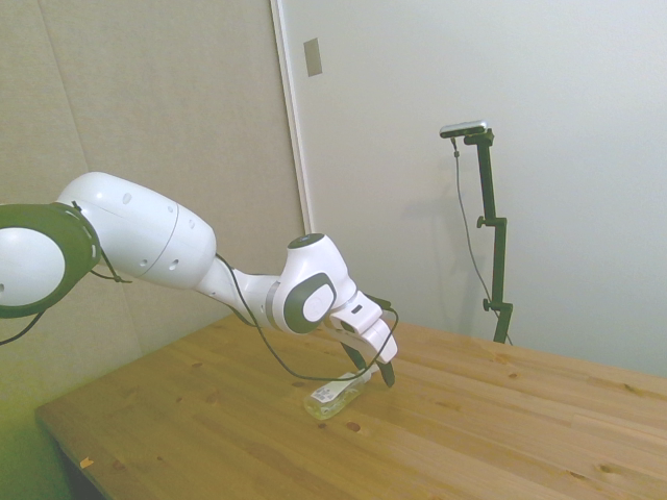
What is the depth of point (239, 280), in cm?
71.3
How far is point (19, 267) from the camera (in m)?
0.357
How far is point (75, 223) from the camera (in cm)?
41.1
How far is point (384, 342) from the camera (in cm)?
72.4
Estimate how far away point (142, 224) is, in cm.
47.8
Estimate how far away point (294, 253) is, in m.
0.698
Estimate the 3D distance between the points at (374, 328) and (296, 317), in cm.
15.3
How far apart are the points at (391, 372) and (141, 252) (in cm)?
52.2
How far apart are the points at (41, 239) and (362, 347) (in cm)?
55.1
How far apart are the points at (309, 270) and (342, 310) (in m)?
0.109
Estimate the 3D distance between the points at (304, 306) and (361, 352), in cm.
28.0
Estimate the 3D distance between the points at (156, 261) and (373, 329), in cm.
38.2
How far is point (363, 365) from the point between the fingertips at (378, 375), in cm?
4.3
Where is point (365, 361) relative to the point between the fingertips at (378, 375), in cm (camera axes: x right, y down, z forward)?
-2.6, -2.1, 2.8
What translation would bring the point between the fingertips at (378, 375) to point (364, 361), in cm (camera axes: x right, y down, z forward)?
-2.8, -2.1, 2.7
